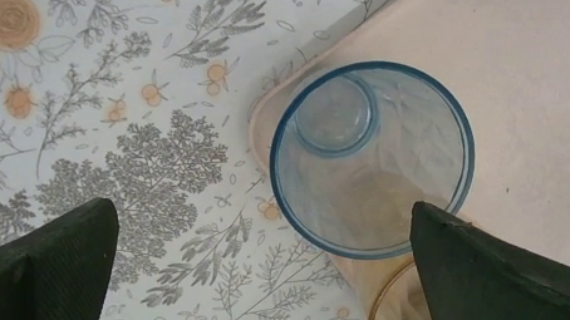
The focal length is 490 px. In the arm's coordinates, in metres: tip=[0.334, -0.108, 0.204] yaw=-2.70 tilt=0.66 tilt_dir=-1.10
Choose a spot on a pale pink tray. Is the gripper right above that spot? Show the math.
Pale pink tray: pixel (540, 28)
Going straight down, the gripper lands at: (266, 167)
Gap right in the picture ≈ 0.177 m
Gap up in the picture ≈ 0.060 m
Picture right, in the arm's axes = (cos(yaw), sin(yaw)) = (cos(-2.70), sin(-2.70)) = (-0.904, -0.427)
Picture up, in the arm's axes = (-sin(yaw), cos(yaw)) = (0.427, -0.904)
Move = gap right × picture right + gap up × picture up = 0.177 × (-0.904, -0.427) + 0.060 × (0.427, -0.904) = (-0.134, -0.130) m
New position = tip + move = (0.334, -0.108) + (-0.134, -0.130) = (0.200, -0.238) m
Length of the move = √((-0.134)² + (-0.130)²) = 0.187 m
Lined up (within 0.02 m)? 0.187 ≥ 0.02, so no
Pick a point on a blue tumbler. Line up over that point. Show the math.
Blue tumbler: pixel (372, 138)
Going straight down, the gripper lands at: (266, 167)
Gap right in the picture ≈ 0.069 m
Gap up in the picture ≈ -0.014 m (as if seen from straight overhead; perspective puts the point's pixel above the landing spot)
Picture right, in the arm's axes = (cos(yaw), sin(yaw)) = (cos(-2.70), sin(-2.70)) = (-0.904, -0.427)
Picture up, in the arm's axes = (-sin(yaw), cos(yaw)) = (0.427, -0.904)
Move = gap right × picture right + gap up × picture up = 0.069 × (-0.904, -0.427) + (-0.014) × (0.427, -0.904) = (-0.068, -0.017) m
New position = tip + move = (0.334, -0.108) + (-0.068, -0.017) = (0.266, -0.125) m
Length of the move = √((-0.068)² + (-0.017)²) = 0.070 m
Lined up before the move (within 0.02 m)? 0.070 ≥ 0.02, so no
